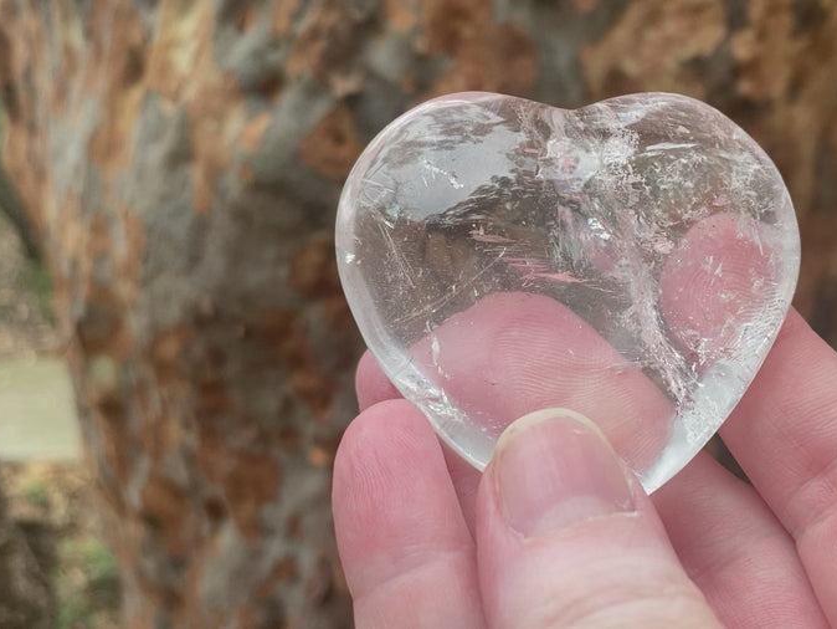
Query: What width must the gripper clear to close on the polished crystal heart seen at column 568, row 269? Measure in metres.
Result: 0.055 metres
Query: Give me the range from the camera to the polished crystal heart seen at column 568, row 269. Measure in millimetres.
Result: 143 millimetres
